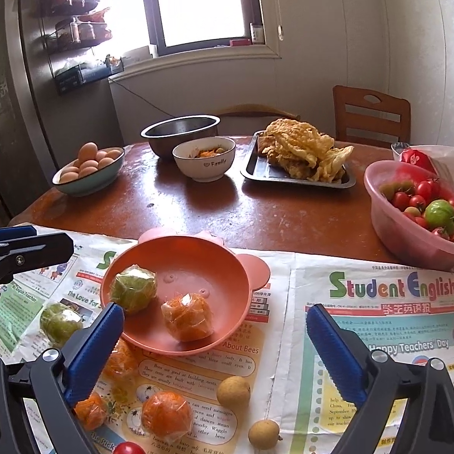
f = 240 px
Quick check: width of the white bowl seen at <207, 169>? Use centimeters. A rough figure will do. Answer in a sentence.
In reality, the white bowl seen at <207, 169> is 10 centimeters wide.
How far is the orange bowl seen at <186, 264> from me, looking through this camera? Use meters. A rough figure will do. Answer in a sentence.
The orange bowl seen at <186, 264> sits 0.27 meters from the camera.
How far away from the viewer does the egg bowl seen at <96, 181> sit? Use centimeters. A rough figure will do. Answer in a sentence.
The camera is separated from the egg bowl seen at <96, 181> by 43 centimeters.
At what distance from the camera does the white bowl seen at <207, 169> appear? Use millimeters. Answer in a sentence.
From where the picture was taken, the white bowl seen at <207, 169> is about 382 millimeters away.
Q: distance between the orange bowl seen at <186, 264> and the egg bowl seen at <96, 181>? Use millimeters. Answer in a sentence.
Between the orange bowl seen at <186, 264> and the egg bowl seen at <96, 181>, the distance is 309 millimeters.
